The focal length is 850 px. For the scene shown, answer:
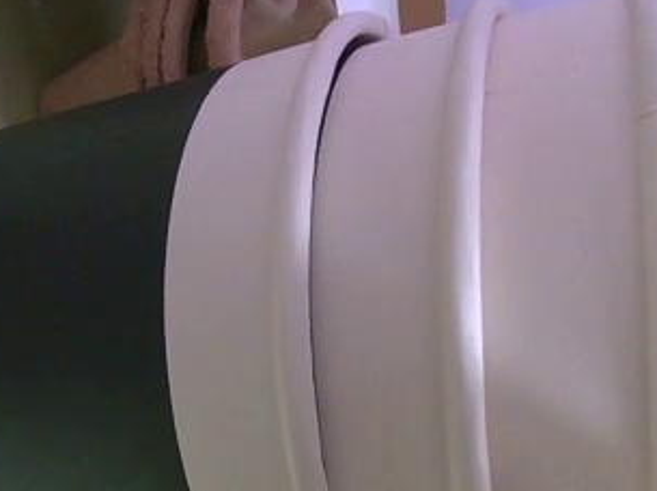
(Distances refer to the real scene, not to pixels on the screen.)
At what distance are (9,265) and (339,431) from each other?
0.152 ft

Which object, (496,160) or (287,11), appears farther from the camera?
(287,11)

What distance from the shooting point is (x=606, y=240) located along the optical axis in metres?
0.08

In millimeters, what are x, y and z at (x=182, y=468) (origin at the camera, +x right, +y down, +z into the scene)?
(-16, 25, 92)

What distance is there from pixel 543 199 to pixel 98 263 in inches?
1.96

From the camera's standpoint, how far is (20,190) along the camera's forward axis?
109 mm

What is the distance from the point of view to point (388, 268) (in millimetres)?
85

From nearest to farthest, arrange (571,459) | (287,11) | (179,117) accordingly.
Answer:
(571,459)
(179,117)
(287,11)

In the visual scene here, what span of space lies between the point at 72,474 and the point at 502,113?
0.06 m

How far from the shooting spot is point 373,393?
0.09 meters

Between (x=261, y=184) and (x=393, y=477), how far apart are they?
0.03 m

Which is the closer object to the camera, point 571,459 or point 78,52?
point 571,459

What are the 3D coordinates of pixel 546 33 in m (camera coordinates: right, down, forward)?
(0.023, -0.023, 0.094)

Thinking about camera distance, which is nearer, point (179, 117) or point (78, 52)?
point (179, 117)

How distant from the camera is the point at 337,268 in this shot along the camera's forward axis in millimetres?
87

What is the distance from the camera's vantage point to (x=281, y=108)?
0.10 m

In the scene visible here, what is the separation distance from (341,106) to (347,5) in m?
0.35

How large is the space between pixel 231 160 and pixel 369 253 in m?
0.02

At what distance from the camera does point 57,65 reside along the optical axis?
23.3cm

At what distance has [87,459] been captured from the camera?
9.7 centimetres

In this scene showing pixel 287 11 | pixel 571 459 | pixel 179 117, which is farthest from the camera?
pixel 287 11

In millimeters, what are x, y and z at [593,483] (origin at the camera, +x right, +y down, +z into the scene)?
(26, 23, 80)

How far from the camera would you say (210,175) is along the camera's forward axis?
9.6 cm
